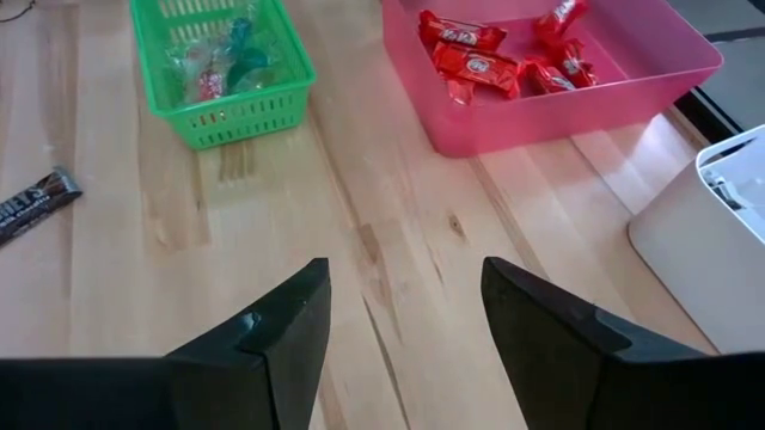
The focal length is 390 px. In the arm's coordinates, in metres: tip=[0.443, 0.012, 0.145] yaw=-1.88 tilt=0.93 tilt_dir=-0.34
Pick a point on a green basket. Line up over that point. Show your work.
Green basket: pixel (256, 112)
Going straight down, the gripper lands at: (386, 375)
Error right in the picture ≈ -0.097 m
Error up in the picture ≈ 0.172 m
Picture right, in the arm's axes = (cos(yaw), sin(yaw)) = (cos(-1.88), sin(-1.88)) = (-0.304, -0.953)
Picture up, in the arm's axes = (-sin(yaw), cos(yaw)) = (0.953, -0.304)
Move = error right × picture right + error up × picture up = -0.097 × (-0.304, -0.953) + 0.172 × (0.953, -0.304) = (0.193, 0.040) m
Goal = tip + move = (0.443, 0.012) + (0.193, 0.040) = (0.636, 0.052) m
Distance to move = √(0.193² + 0.040²) = 0.197 m
Lined up already (within 0.02 m)? 0.197 ≥ 0.02, so no
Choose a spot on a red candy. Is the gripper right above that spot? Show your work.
Red candy: pixel (479, 36)
Going straight down, the gripper lands at: (386, 375)
Error right in the picture ≈ 0.089 m
Error up in the picture ≈ 0.302 m
Picture right, in the arm's axes = (cos(yaw), sin(yaw)) = (cos(-1.88), sin(-1.88)) = (-0.304, -0.953)
Picture up, in the arm's axes = (-sin(yaw), cos(yaw)) = (0.953, -0.304)
Move = error right × picture right + error up × picture up = 0.089 × (-0.304, -0.953) + 0.302 × (0.953, -0.304) = (0.261, -0.177) m
Goal = tip + move = (0.443, 0.012) + (0.261, -0.177) = (0.704, -0.165) m
Distance to move = √(0.261² + (-0.177)²) = 0.315 m
Lined up (within 0.02 m)? 0.315 ≥ 0.02, so no
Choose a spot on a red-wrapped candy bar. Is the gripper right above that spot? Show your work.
Red-wrapped candy bar: pixel (479, 66)
Going straight down, the gripper lands at: (386, 375)
Error right in the picture ≈ 0.086 m
Error up in the picture ≈ 0.266 m
Picture right, in the arm's axes = (cos(yaw), sin(yaw)) = (cos(-1.88), sin(-1.88)) = (-0.304, -0.953)
Picture up, in the arm's axes = (-sin(yaw), cos(yaw)) = (0.953, -0.304)
Move = error right × picture right + error up × picture up = 0.086 × (-0.304, -0.953) + 0.266 × (0.953, -0.304) = (0.227, -0.163) m
Goal = tip + move = (0.443, 0.012) + (0.227, -0.163) = (0.670, -0.151) m
Distance to move = √(0.227² + (-0.163)²) = 0.279 m
Lined up (within 0.02 m)? 0.279 ≥ 0.02, so no
